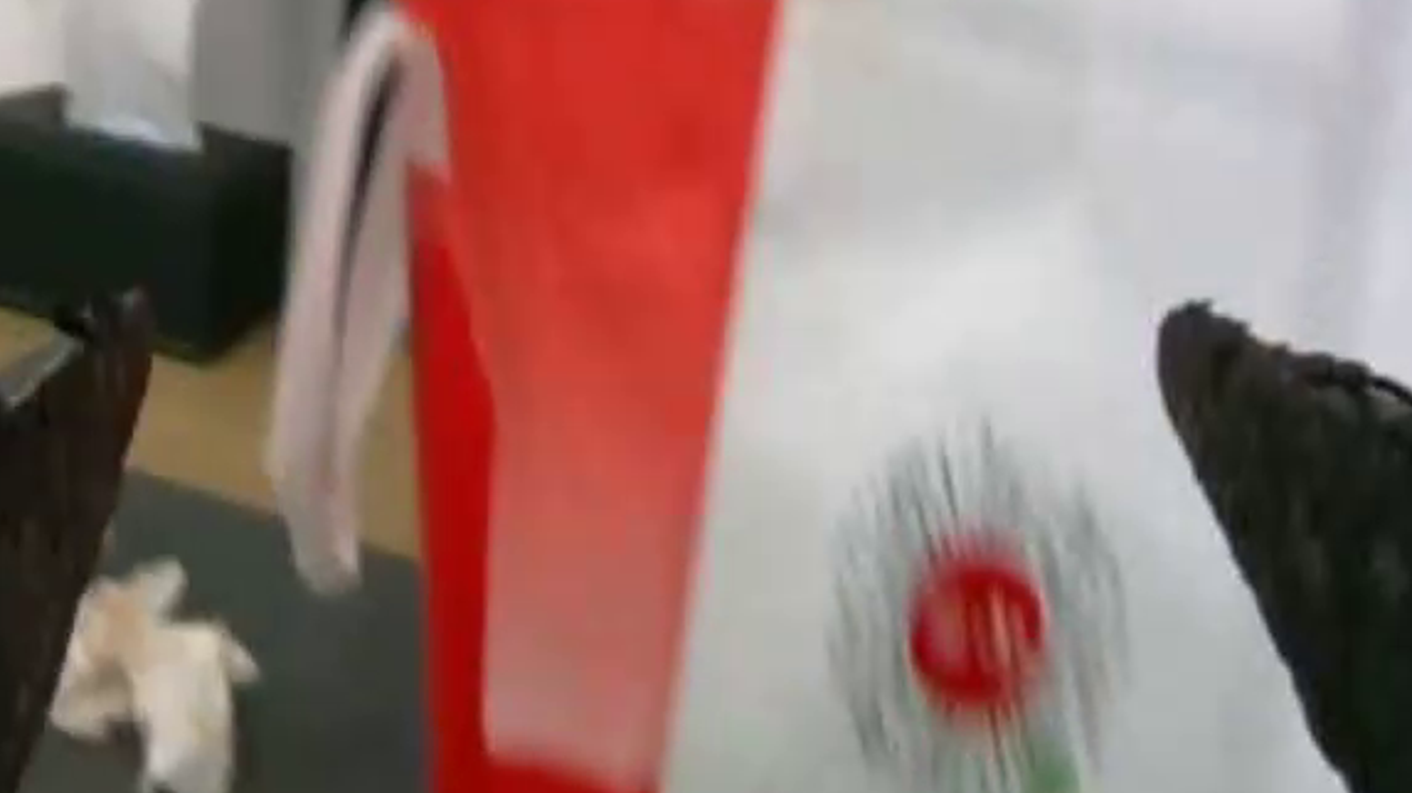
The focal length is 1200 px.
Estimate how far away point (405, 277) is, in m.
0.27
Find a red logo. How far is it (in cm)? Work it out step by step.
Location: (979, 631)
Endpoints: (908, 613), (1043, 650)
Size in the image = sqrt((1043 - 908)^2 + (650 - 613)^2) = 140 px
Physical size: about 2.1 cm
Depth = focal length * physical size / size in the image = 1200 * 2.1 / 140 = 18.0 cm
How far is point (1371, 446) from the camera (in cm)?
9.5
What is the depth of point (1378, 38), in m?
0.18
